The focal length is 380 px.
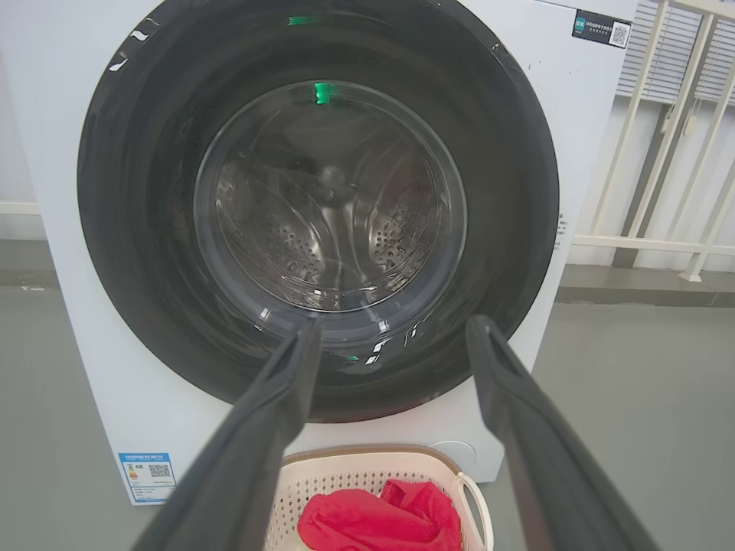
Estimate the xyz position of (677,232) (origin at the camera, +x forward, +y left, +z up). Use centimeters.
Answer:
(158.1, -142.2, 20.2)

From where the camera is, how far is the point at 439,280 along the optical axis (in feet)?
1.610

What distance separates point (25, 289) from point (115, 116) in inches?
49.55

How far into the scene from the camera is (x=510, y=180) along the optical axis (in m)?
0.391

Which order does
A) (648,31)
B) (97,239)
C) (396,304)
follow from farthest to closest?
(648,31) > (396,304) > (97,239)

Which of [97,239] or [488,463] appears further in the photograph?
[488,463]

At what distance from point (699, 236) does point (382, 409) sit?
1912 mm

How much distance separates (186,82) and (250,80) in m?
0.055

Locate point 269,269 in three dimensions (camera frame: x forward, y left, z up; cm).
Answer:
(49.0, 12.4, 0.6)

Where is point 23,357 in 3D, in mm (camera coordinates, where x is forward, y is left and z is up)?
(925, 842, -199)

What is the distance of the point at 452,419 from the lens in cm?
56.7

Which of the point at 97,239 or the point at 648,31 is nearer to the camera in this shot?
the point at 97,239

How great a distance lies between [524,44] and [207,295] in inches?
17.32

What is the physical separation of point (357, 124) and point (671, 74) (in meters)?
1.603

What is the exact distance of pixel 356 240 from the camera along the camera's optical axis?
48.2 centimetres

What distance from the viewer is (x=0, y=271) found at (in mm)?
1173

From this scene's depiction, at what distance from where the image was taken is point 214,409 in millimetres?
515

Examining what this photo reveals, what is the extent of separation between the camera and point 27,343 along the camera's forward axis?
0.976 metres

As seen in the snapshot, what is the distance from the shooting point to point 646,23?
120.7 centimetres

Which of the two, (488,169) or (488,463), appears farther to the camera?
(488,463)

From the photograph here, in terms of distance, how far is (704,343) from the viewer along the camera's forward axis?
3.971ft

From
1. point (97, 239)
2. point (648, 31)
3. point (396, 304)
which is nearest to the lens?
point (97, 239)

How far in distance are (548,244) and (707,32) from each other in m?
1.564
